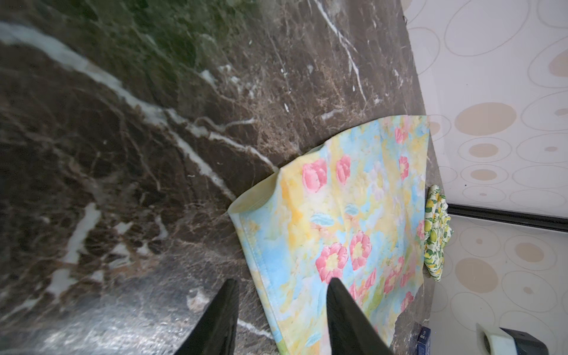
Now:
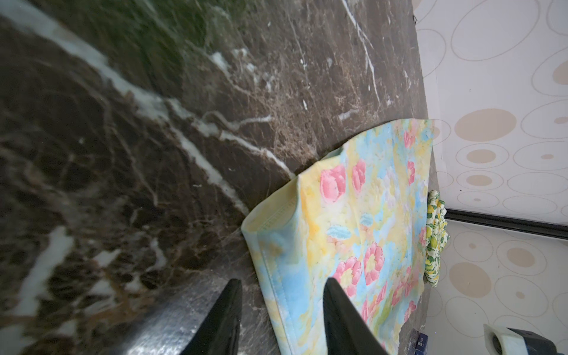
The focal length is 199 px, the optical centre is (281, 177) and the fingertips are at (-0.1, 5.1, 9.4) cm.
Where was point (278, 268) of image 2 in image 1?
[258, 242]
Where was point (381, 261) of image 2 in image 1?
[368, 248]
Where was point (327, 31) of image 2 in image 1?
[307, 42]
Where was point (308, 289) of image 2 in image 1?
[288, 264]
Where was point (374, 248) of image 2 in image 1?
[361, 236]
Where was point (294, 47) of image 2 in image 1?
[274, 59]
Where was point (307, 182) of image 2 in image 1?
[290, 174]
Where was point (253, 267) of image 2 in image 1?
[239, 243]
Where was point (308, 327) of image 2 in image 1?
[289, 298]
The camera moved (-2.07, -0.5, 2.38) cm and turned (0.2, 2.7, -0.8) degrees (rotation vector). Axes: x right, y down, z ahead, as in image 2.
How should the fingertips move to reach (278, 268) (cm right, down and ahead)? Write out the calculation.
Match in image 1: (258, 242)
Lens distortion: small
With the camera's turn undone = (258, 242) rotated by (-0.2, -2.7, 0.8) degrees = (247, 243)
Parallax in x = 247 - 278 = -31 px
Pixels from centre = 247 - 281 = -34 px
Depth = (focal length * move right - pixels from centre * move ahead) / parallax = (199 * (-2.07) - (-34) * 2.38) / (-31) = (-411.93 - (-80.92)) / (-31) = -331.01 / (-31) = 10.7 cm
Right of the camera ≈ -0.2 cm
Down from the camera ≈ 4.5 cm
From the fingertips = (right, down, depth) - fingertips = (-0.2, 4.5, 10.7) - (-0.1, 5.1, 9.4) = (-0.1, -0.6, 1.3) cm
Between the fingers? maybe
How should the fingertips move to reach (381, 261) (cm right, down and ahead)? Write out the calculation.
Match in image 1: (368, 248)
Lens distortion: small
With the camera's turn undone = (368, 248) rotated by (-0.2, -2.7, 0.8) degrees = (356, 249)
Parallax in x = 356 - 381 = -25 px
Pixels from centre = 356 - 281 = 75 px
Depth = (focal length * move right - pixels from centre * move ahead) / parallax = (199 * (-2.07) - 75 * 2.38) / (-25) = (-411.93 - 178.5) / (-25) = -590.43 / (-25) = 23.6 cm
Right of the camera ≈ 11.8 cm
Down from the camera ≈ 9.3 cm
From the fingertips = (right, down, depth) - fingertips = (11.8, 9.3, 23.6) - (-0.1, 5.1, 9.4) = (11.9, 4.2, 14.2) cm
Between the fingers? no
